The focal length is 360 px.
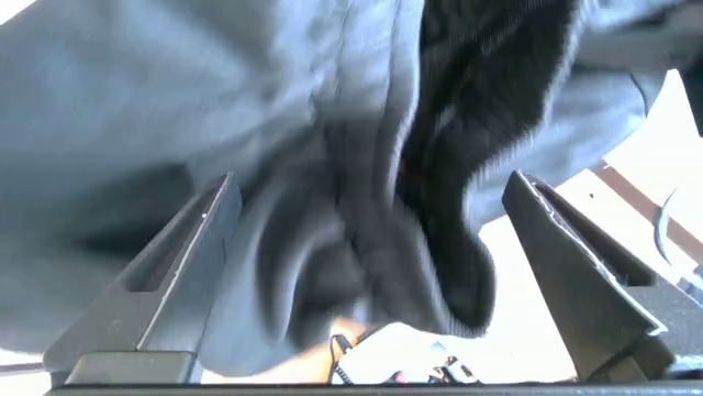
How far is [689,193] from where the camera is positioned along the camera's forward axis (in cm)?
125.0

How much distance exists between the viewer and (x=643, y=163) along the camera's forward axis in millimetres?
1316

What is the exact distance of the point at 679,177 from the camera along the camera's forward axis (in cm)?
124.6

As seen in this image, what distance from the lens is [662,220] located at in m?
1.309

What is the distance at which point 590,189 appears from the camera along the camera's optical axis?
1.444 meters

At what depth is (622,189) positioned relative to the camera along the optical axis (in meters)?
1.415

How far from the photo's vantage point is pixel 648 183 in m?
1.334

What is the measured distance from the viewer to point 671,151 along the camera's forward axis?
121.9cm

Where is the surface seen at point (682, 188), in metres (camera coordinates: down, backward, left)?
(-0.037, -1.256, -1.184)

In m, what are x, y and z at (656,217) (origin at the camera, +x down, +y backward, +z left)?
(0.070, -1.360, -1.182)

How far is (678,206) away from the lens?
1.302 metres
